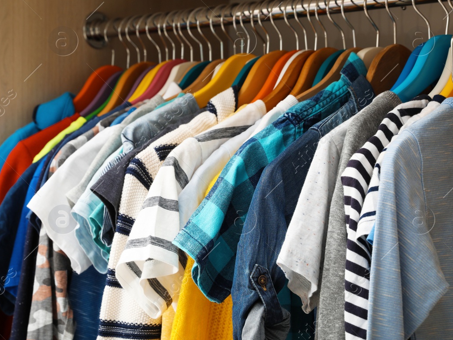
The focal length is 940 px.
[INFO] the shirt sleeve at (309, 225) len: 0.16 metres.
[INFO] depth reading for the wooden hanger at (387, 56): 1.01 metres.
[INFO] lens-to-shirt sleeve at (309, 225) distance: 0.85 metres.
